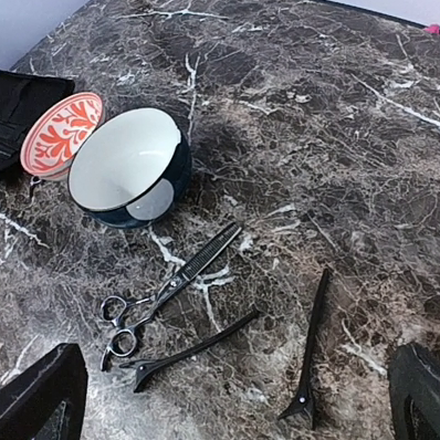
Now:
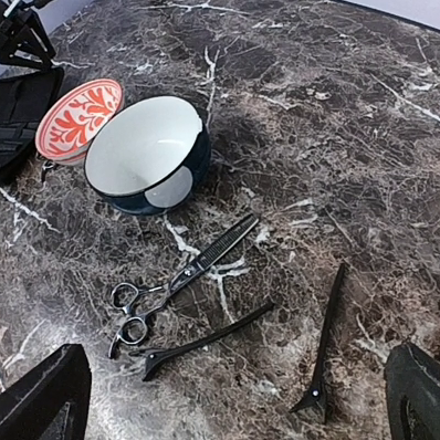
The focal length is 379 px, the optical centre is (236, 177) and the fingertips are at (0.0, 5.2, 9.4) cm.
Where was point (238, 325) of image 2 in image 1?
[224, 333]
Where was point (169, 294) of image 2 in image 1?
[157, 305]
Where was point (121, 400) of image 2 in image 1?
[114, 411]
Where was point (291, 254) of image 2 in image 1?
[274, 261]
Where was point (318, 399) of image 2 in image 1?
[306, 405]
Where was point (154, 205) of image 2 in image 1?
[137, 218]
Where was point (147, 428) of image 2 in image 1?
[141, 438]
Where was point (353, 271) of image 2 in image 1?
[337, 276]
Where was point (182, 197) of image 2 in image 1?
[165, 209]
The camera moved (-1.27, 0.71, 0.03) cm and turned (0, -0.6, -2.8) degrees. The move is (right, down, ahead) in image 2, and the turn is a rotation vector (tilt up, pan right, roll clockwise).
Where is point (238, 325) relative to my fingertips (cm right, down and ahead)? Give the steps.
In image 1: (224, 333)
Lens distortion: significant, but it mostly cancels in the depth
With the camera's turn undone = (224, 333) rotated by (0, 0.6, 2.8) degrees = (220, 332)
Parallax in x = 220 − 238 = -18 px
Pixels from centre = 220 − 236 = -16 px
Depth = (focal length × move right − pixels from centre × move ahead) / parallax = (379 × (-1.27) − (-16) × 0.03) / (-18) = (-481.33 − (-0.48)) / (-18) = -480.85 / (-18) = 26.7 cm
Right of the camera ≈ 0.1 cm
Down from the camera ≈ 10.9 cm
Offset = (right, down, depth) − fingertips = (0.1, 10.9, 26.7) − (0.0, 5.2, 9.4) = (0.1, 5.7, 17.3) cm
Between the fingers? no
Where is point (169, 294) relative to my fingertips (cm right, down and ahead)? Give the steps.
In image 1: (157, 305)
Lens distortion: too large to triangulate
Depth ≈ 29.4 cm
Right of the camera ≈ -5.4 cm
Down from the camera ≈ 9.5 cm
Offset = (right, down, depth) − fingertips = (-5.4, 9.5, 29.4) − (0.0, 5.2, 9.4) = (-5.4, 4.3, 20.0) cm
Between the fingers? no
